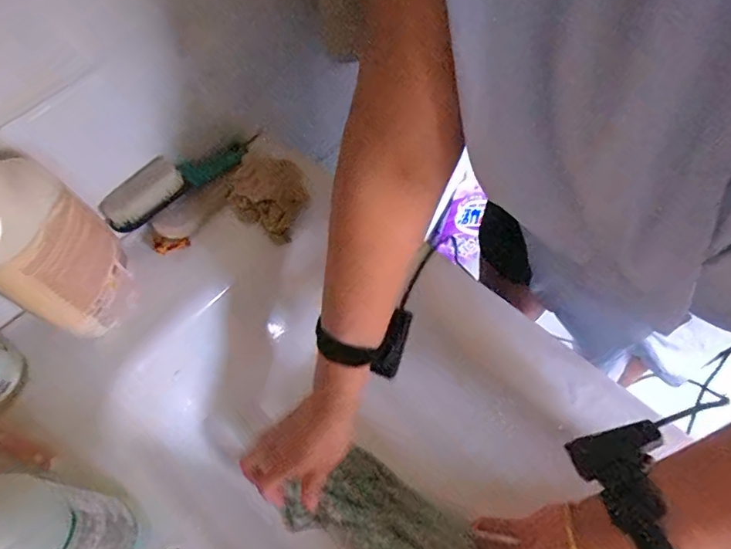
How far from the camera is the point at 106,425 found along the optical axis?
489 millimetres

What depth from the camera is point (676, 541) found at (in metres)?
0.316

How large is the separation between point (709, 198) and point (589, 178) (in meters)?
0.063

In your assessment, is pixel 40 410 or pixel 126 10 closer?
pixel 126 10

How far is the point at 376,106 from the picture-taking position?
34.1 cm

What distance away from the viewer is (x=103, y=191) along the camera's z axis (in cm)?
51.5

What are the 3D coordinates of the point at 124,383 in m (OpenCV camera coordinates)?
(-0.246, 0.111, 0.499)

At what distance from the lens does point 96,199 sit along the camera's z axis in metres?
0.514

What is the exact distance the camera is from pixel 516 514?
45.2 cm

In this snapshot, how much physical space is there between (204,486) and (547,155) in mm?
487

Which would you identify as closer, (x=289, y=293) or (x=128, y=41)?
(x=128, y=41)

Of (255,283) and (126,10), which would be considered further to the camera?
(255,283)

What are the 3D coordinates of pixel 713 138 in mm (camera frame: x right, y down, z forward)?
(145, -57, 203)

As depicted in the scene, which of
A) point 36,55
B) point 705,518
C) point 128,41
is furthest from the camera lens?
point 128,41

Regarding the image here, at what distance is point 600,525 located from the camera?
35.2cm

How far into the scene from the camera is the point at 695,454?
0.334 meters

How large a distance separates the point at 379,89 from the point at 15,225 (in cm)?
29.8

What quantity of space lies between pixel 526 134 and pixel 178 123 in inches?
15.72

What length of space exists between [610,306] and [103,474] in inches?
19.53

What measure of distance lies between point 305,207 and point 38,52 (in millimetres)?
269

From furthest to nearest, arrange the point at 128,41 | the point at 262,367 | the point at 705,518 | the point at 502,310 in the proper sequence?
the point at 262,367
the point at 502,310
the point at 128,41
the point at 705,518

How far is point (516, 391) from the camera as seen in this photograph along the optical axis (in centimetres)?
49.1

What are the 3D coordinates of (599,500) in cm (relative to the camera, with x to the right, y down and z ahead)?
(17.5, 16.9, 36.6)
